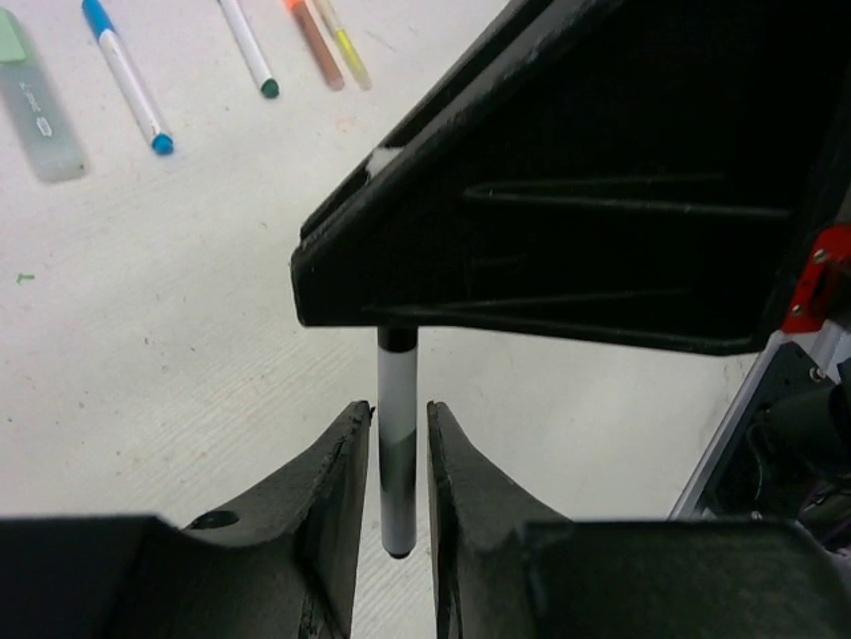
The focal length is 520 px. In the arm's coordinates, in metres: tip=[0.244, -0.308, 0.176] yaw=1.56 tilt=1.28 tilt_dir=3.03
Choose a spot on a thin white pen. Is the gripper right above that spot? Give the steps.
Thin white pen: pixel (396, 439)
Going straight down, the gripper lands at: (404, 409)
Offset right in the picture ≈ -0.008 m
Offset up in the picture ≈ -0.013 m
Picture right, in the arm's axes = (cos(yaw), sin(yaw)) = (cos(1.56), sin(1.56)) = (0.011, 1.000)
Picture up, in the arm's axes = (-sin(yaw), cos(yaw)) = (-1.000, 0.011)
Move = offset right × picture right + offset up × picture up = -0.008 × (0.011, 1.000) + (-0.013) × (-1.000, 0.011) = (0.013, -0.008) m
Goal = tip + move = (0.244, -0.308) + (0.013, -0.008) = (0.257, -0.316) m
Distance to move = √(0.013² + (-0.008)²) = 0.015 m
Lined up (within 0.02 m)? 0.015 < 0.02, so yes
